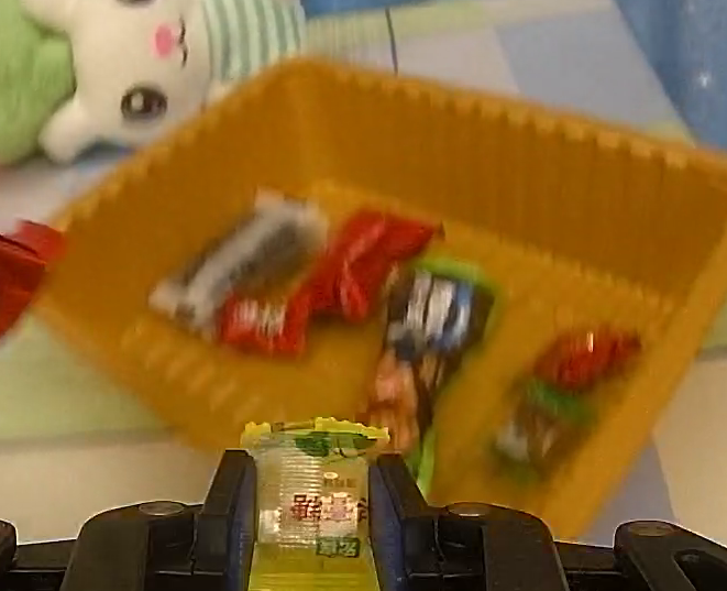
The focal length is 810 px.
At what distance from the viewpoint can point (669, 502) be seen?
0.281m

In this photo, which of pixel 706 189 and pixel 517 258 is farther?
pixel 517 258

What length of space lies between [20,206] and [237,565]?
47.1cm

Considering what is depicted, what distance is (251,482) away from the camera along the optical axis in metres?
0.123

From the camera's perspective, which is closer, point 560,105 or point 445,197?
point 445,197

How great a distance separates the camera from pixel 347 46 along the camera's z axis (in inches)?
23.68

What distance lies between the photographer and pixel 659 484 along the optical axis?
0.287m

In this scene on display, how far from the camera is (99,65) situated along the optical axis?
0.487m

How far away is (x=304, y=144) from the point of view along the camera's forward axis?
44.7 cm

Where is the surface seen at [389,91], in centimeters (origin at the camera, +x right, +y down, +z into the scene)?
(1.4, -10.0, 40.0)

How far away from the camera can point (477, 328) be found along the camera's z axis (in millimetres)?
340

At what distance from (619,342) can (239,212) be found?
0.211m

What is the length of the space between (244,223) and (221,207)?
0.020 m

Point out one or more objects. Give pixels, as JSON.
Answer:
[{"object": "yellow clear-windowed snack packet", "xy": [315, 517]}]

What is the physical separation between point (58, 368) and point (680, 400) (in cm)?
28.8

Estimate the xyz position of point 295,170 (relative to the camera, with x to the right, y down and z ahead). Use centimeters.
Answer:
(-3.7, -6.9, 44.7)

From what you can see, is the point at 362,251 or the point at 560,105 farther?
the point at 560,105

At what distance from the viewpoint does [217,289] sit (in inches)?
14.61
